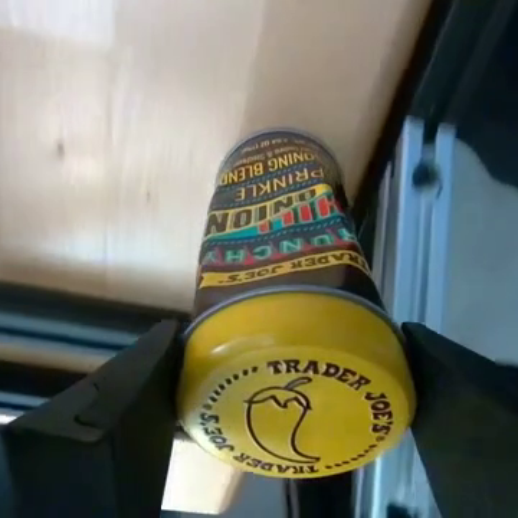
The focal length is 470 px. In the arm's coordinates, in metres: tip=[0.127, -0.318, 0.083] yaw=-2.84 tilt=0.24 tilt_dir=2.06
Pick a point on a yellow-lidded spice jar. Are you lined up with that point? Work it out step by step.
Yellow-lidded spice jar: pixel (276, 259)
Going straight down, the gripper lands at: (277, 344)
Gap right in the picture ≈ 0.000 m
Gap up in the picture ≈ 0.021 m
Picture right, in the arm's axes = (cos(yaw), sin(yaw)) = (cos(-2.84), sin(-2.84)) = (-0.955, -0.297)
Picture up, in the arm's axes = (-sin(yaw), cos(yaw)) = (0.297, -0.955)
Move = gap right × picture right + gap up × picture up = 0.000 × (-0.955, -0.297) + 0.021 × (0.297, -0.955) = (0.006, -0.020) m
Target = tip + move = (0.127, -0.318) + (0.006, -0.020) = (0.133, -0.338) m
Distance to move = √(0.006² + (-0.020)²) = 0.021 m
Lined up (within 0.02 m)? 0.021 ≥ 0.02, so no
